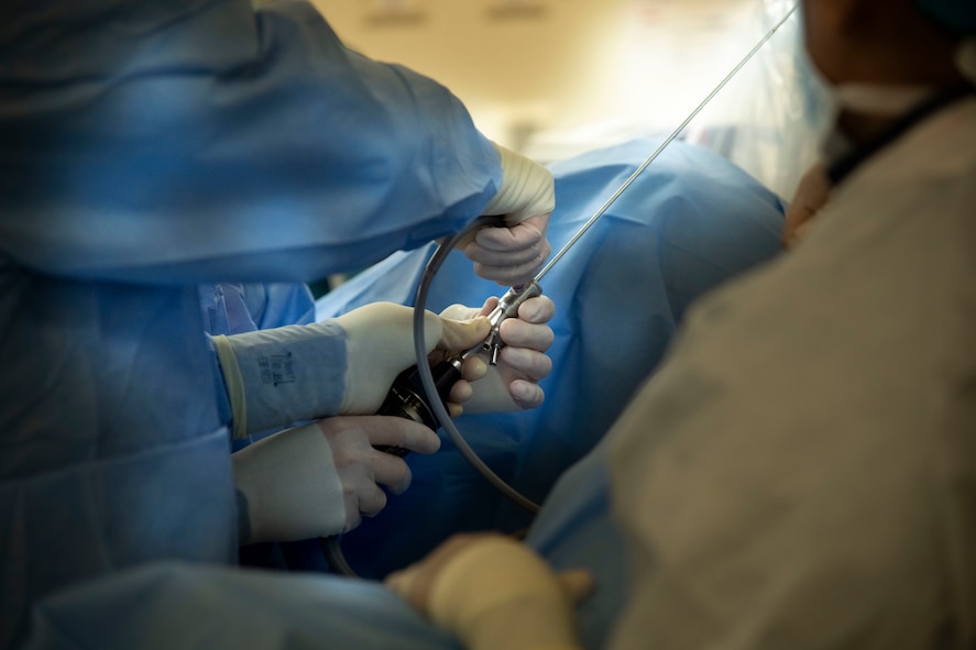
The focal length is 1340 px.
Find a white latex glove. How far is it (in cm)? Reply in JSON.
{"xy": [329, 364], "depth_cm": 119.6}
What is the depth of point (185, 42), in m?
0.968
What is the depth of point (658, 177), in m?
1.321
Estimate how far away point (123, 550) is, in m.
0.980
